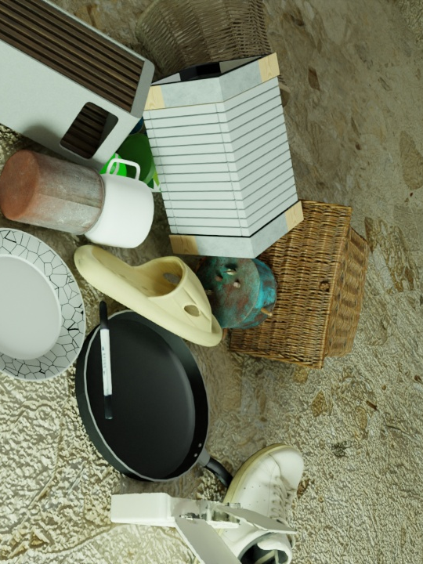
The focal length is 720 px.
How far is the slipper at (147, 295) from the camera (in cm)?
97.9
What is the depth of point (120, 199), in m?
0.920
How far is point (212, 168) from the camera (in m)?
0.956
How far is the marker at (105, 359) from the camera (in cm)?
88.1
